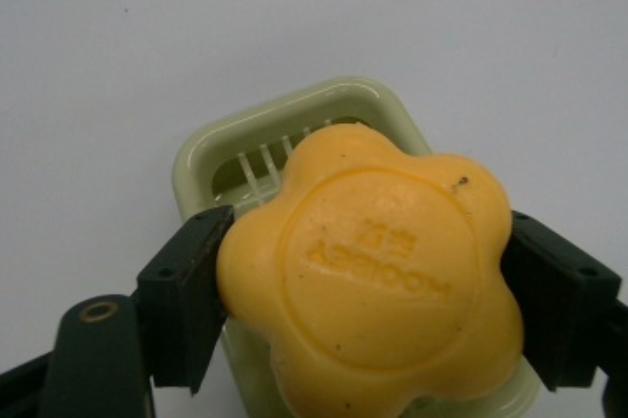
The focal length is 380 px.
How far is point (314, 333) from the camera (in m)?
0.066
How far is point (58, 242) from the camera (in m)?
0.150
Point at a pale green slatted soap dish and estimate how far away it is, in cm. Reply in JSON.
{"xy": [232, 157], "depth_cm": 13.8}
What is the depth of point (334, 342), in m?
0.065
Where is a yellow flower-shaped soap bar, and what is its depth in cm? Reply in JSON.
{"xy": [360, 277], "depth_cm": 6.7}
